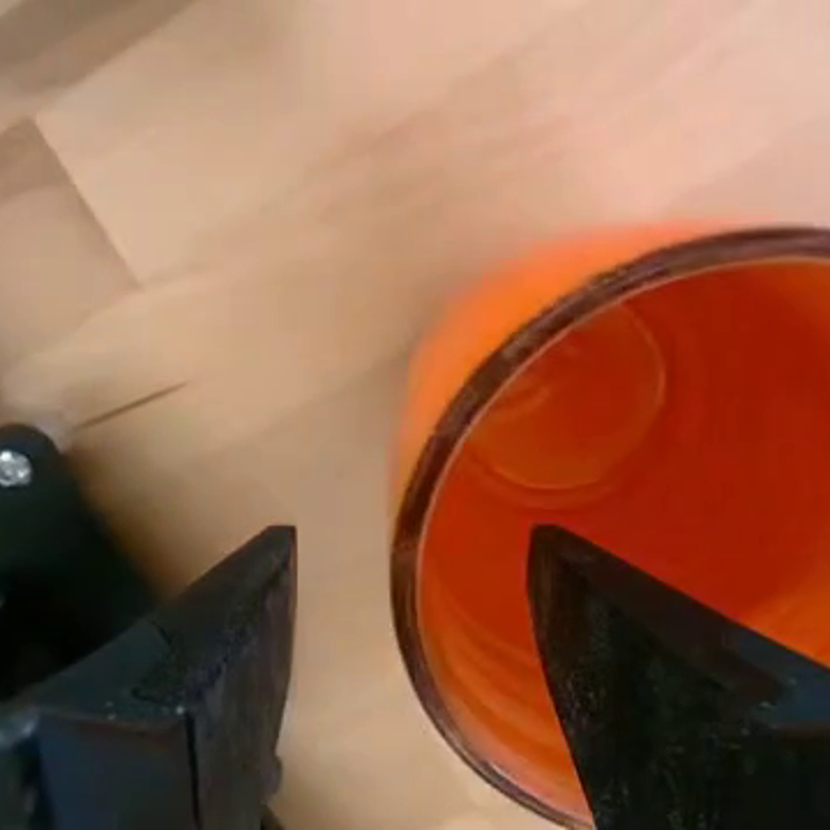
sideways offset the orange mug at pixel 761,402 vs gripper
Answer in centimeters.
Right: 8.1 cm.
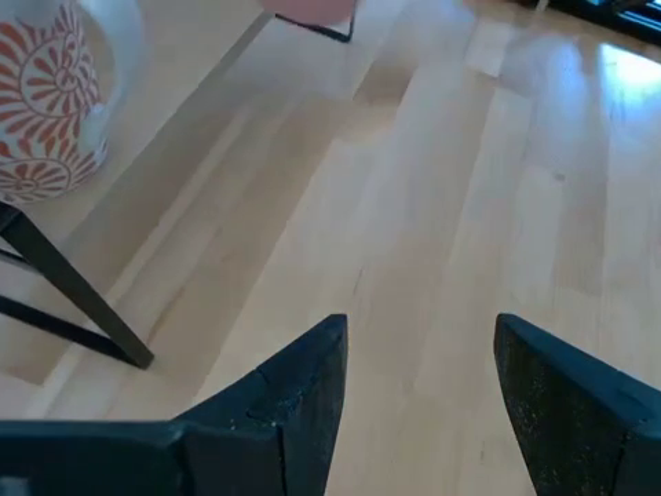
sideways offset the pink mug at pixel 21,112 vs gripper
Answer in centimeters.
Left: 13.5 cm.
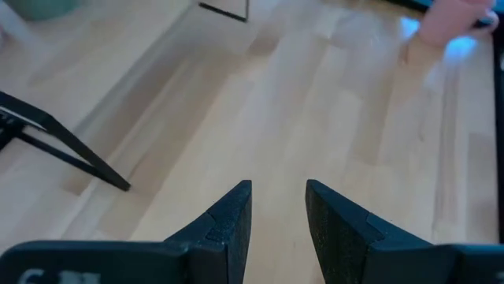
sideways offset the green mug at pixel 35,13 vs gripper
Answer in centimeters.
Left: 25.3 cm.
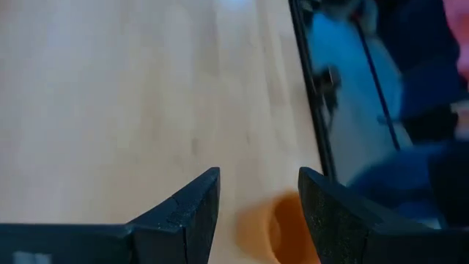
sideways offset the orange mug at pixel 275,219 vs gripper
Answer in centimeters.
Right: 4.6 cm.
